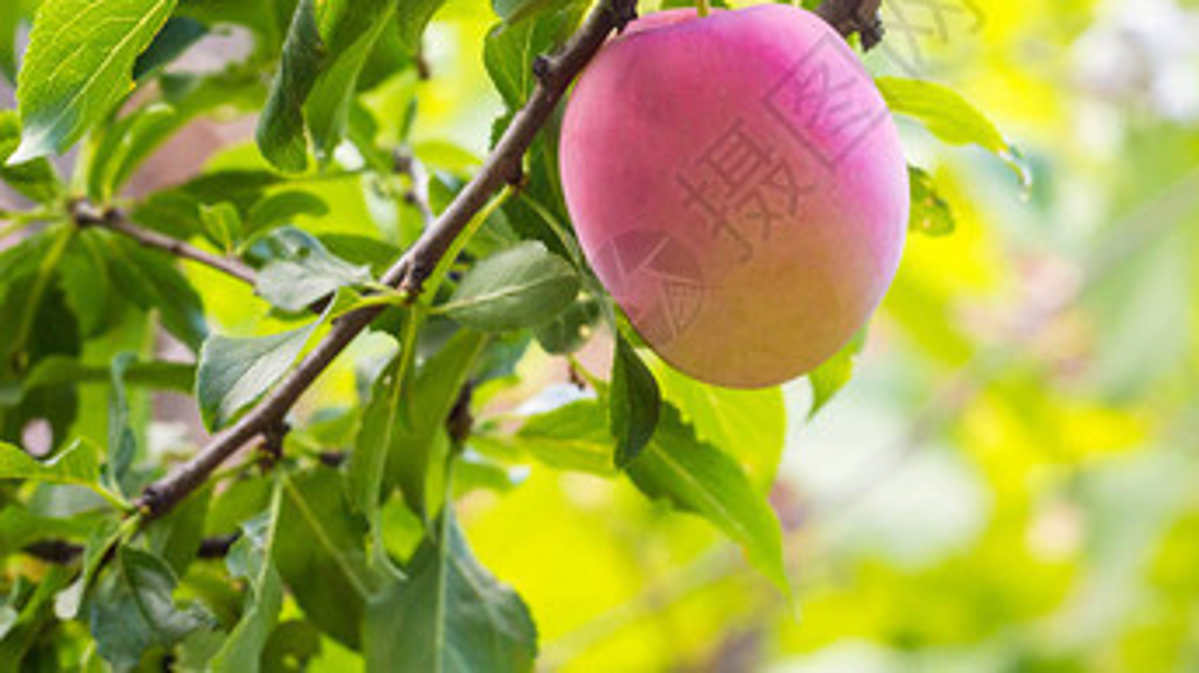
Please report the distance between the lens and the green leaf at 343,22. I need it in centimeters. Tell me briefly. 35.9 centimetres from the camera.
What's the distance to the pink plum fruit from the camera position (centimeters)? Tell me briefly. That's 33.5 centimetres.
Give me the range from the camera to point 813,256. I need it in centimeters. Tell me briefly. The depth is 33.7 centimetres.
